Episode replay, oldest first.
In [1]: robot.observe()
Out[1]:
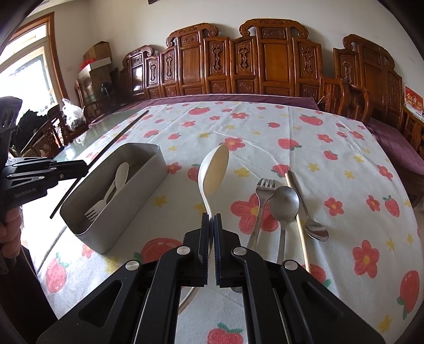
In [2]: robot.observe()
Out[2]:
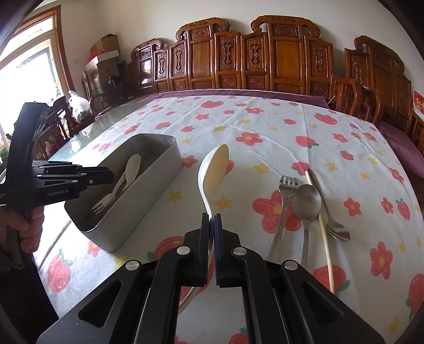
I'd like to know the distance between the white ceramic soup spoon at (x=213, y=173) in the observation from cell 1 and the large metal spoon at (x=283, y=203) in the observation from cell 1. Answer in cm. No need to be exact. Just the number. 11
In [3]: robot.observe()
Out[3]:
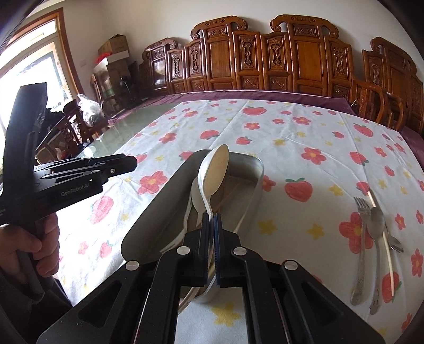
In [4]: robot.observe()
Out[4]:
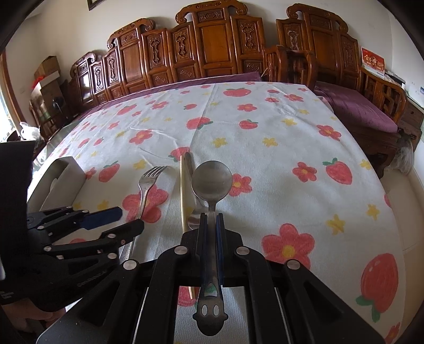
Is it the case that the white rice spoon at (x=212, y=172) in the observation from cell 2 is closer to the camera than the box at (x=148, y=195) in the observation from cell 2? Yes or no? Yes
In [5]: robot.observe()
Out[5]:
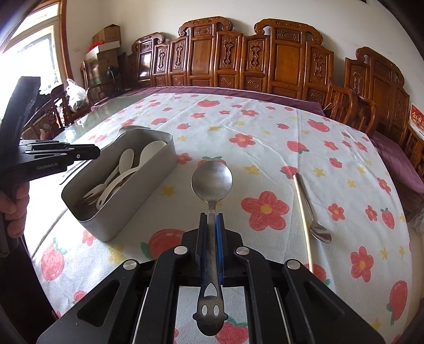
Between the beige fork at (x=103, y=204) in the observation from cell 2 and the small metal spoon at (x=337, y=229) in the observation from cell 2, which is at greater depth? beige fork
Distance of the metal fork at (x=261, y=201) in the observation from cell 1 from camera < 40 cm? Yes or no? Yes
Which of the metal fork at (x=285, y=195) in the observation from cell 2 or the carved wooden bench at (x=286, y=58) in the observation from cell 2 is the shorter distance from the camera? metal fork
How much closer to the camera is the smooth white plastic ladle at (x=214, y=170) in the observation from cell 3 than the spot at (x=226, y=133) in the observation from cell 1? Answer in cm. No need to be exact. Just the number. 23
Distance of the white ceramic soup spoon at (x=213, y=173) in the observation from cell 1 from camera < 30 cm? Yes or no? Yes
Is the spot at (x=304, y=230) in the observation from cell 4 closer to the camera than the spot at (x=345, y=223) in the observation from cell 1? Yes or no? Yes
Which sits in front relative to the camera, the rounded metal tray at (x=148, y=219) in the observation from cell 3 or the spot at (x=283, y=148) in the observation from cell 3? rounded metal tray at (x=148, y=219) in the observation from cell 3
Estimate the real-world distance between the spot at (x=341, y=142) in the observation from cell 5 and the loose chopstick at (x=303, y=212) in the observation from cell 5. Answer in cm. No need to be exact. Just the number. 31
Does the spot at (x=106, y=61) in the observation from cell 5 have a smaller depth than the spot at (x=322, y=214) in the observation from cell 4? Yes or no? No
